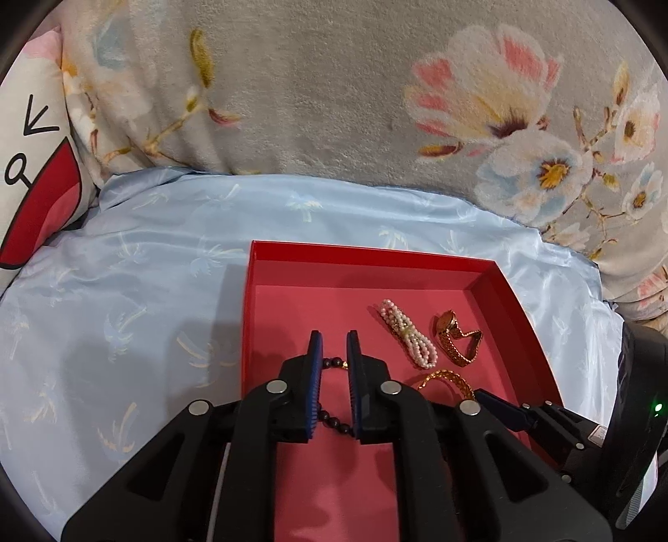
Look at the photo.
Question: What is the true 3D distance from the point at (x=329, y=361) to the point at (x=494, y=175)?
Answer: 12.7 in

Question: What's the extra depth of the point at (x=203, y=188) beyond the point at (x=523, y=360)?
Answer: 2.6 in

Question: Can you estimate how far the point at (x=203, y=188) is from the point at (x=185, y=107)?
Answer: 4.1 in

Question: How big is the depth gap between the point at (x=231, y=246) and the point at (x=377, y=451)?
Answer: 3.2 in

Question: the point at (x=329, y=361) or the point at (x=494, y=175) nearer to camera
Answer: The point at (x=329, y=361)

Question: distance camera the point at (x=185, y=107)
Answer: 8.4 in

